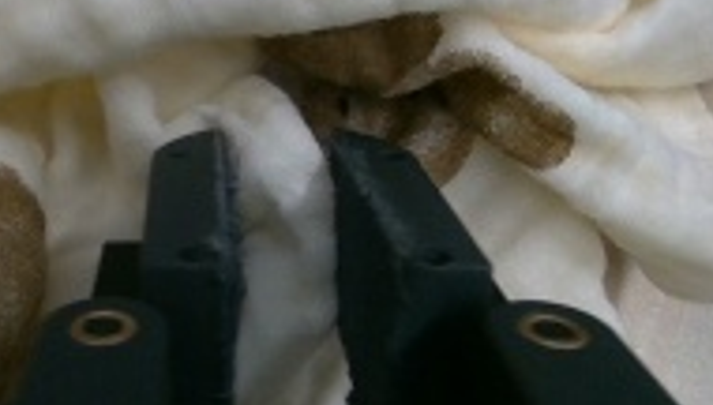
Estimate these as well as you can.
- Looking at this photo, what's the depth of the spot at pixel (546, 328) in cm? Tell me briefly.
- 7.2 centimetres from the camera.
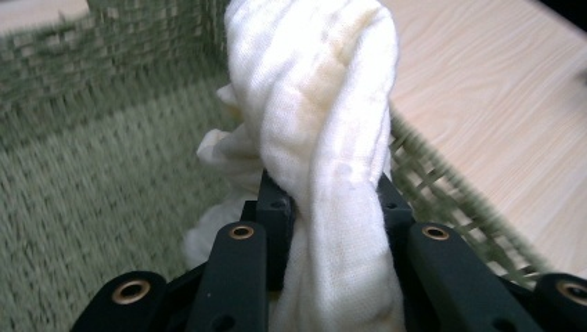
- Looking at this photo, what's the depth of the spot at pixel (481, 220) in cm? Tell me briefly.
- 13.2 centimetres from the camera.
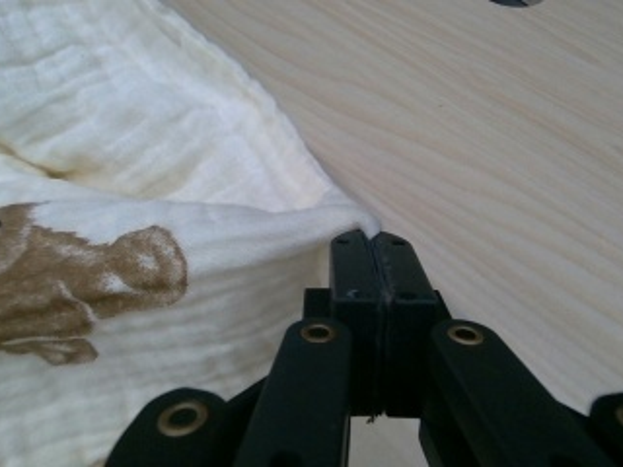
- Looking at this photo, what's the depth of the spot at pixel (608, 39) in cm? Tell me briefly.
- 24.2 centimetres from the camera.
